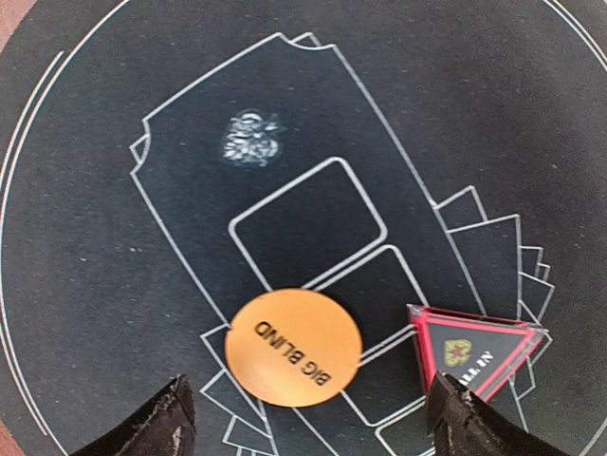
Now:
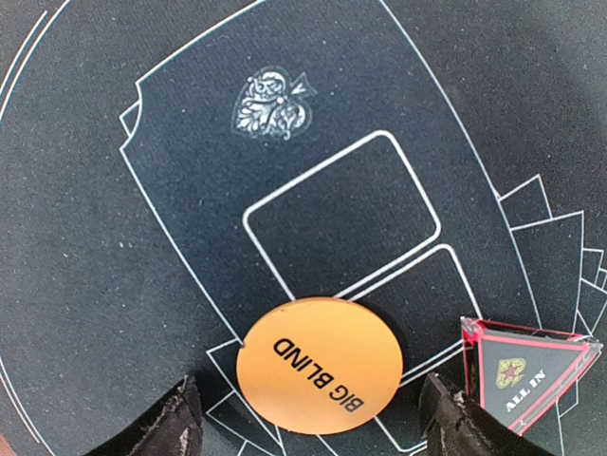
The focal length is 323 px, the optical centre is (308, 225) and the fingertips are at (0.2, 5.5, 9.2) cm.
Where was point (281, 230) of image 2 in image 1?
[259, 236]
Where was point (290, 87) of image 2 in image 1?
[265, 125]
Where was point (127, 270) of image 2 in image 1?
[137, 270]
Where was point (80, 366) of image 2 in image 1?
[91, 355]
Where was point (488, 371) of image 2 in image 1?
[436, 351]
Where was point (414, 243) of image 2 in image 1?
[364, 244]
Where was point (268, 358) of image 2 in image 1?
[251, 338]
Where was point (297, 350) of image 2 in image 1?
[274, 331]
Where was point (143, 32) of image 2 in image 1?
[148, 78]
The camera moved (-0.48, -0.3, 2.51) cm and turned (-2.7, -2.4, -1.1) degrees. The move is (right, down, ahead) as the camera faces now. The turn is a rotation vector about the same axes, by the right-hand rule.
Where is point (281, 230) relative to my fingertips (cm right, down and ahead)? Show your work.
In image 1: (259, 236)
Lens distortion: small
Corrected for the turn = (259, 236) rotated by (2.7, 2.4, 1.1) degrees = (273, 220)
Disparity in y = 220 − 230 = -10 px
Pixels from centre = 220 − 225 = -5 px
Depth = (focal length × move down − pixels from centre × move ahead) ÷ disparity = (323 × (-0.3) − (-5) × 2.51) ÷ (-10) = (-96.9 − (-12.55)) ÷ (-10) = -84.35 ÷ (-10) = 8.4 cm
Right of the camera = (x − centre x) × depth ÷ focal length = (281 − 308) × 8.4 ÷ 323 = -0.7 cm
Down from the camera = (y − centre y) × depth ÷ focal length = (230 − 225) × 8.4 ÷ 323 = 0.1 cm
From the fingertips = (right, down, depth) − fingertips = (-0.7, 0.1, 8.4) − (0.2, 5.5, 9.2) = (-0.9, -5.4, -0.8) cm
Between the fingers? no
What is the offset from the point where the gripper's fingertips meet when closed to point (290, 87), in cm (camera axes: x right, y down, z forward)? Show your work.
In image 1: (265, 125)
Lens distortion: too large to triangulate
Estimated depth ≈ 7.9 cm
Right of the camera ≈ -0.5 cm
Down from the camera ≈ -3.6 cm
From the fingertips = (right, down, depth) − fingertips = (-0.5, -3.6, 7.9) − (0.2, 5.5, 9.2) = (-0.7, -9.1, -1.3) cm
Between the fingers? no
